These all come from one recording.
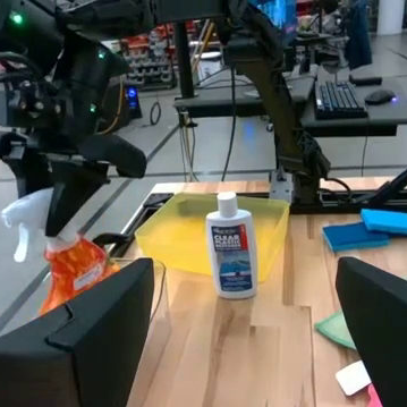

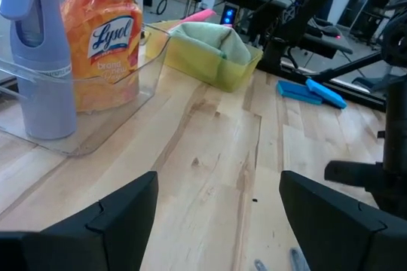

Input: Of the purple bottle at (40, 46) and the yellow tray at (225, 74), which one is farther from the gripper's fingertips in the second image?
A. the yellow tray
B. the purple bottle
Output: A. the yellow tray
